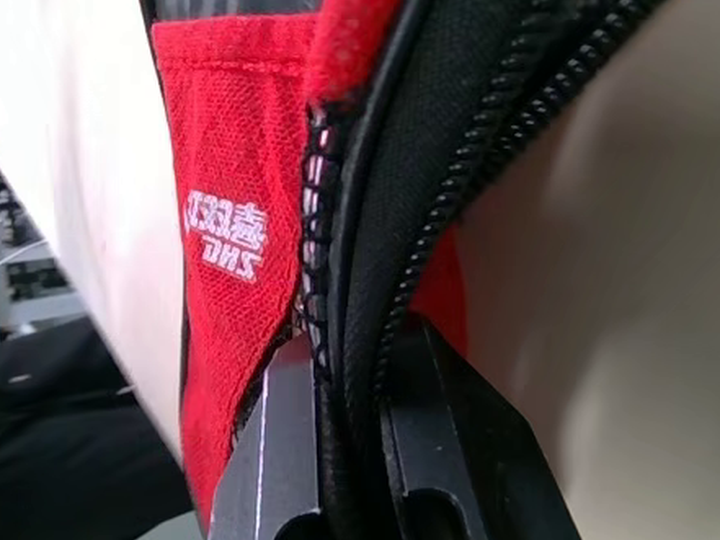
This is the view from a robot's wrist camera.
Is the spot at (663, 146) farther from the camera than the spot at (244, 343)? True or false?
false

Where along the depth axis is the spot at (546, 186), counting from the camera? Use cm. Digits only.
10.3

Would you say the spot at (639, 356) is behind the spot at (346, 209), depth-wise, from the camera's view? True or false?
true

Tell me the distance between the camera and the spot at (431, 478). Use cm. Digits only.
6.2

Estimate depth: the spot at (444, 217). Use cm. Digits only.
6.5

